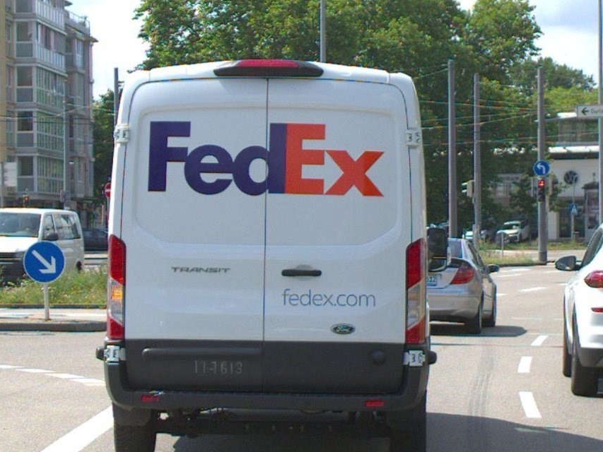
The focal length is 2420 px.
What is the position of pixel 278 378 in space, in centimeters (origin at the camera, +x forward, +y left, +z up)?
(1415, 14, -88)

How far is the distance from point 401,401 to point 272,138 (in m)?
1.71

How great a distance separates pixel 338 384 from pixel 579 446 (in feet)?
12.3

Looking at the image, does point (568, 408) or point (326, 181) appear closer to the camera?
point (326, 181)

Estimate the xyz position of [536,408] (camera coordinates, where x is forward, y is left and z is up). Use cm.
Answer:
(2087, -202, -156)

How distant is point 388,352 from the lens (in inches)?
560

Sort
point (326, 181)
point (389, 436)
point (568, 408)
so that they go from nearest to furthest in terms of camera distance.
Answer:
point (326, 181)
point (389, 436)
point (568, 408)

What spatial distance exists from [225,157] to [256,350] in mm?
1148

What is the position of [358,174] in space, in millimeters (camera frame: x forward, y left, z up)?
(14261, -336, 304)

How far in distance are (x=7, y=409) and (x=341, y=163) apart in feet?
20.9

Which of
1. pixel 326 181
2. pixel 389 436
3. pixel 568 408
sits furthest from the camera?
pixel 568 408

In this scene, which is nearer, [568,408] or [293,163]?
[293,163]

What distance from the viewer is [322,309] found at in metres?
14.2

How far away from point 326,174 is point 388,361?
1154 mm

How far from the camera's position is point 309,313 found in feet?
46.5

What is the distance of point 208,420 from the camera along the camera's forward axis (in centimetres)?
1524

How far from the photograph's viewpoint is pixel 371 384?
14.2m

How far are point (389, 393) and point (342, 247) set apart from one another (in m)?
0.89

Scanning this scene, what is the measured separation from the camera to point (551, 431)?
18.6m

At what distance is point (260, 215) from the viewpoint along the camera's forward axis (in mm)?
14264

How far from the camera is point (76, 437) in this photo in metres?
17.3

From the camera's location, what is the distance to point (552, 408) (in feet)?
68.3
